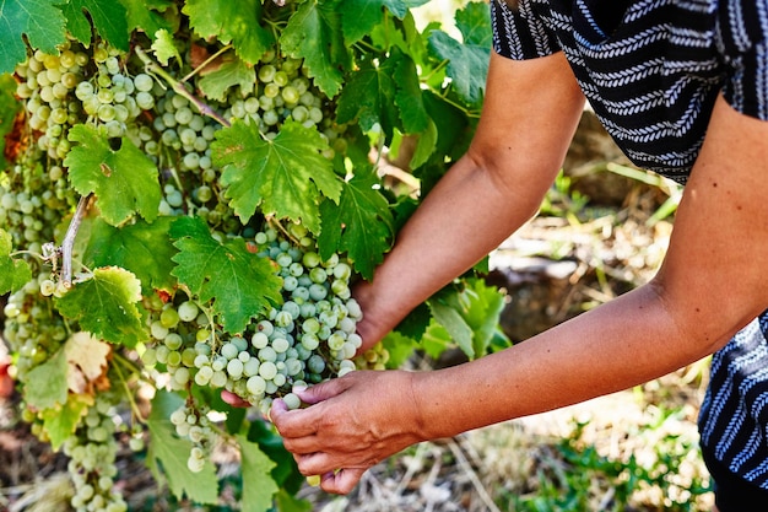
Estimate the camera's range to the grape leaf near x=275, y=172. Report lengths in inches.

39.5 in

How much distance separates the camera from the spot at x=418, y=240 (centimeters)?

110.2 cm

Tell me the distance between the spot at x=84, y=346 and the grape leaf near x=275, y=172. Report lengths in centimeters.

26.4 cm

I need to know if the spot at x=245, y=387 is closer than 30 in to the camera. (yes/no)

no

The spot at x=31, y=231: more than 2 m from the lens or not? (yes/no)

no

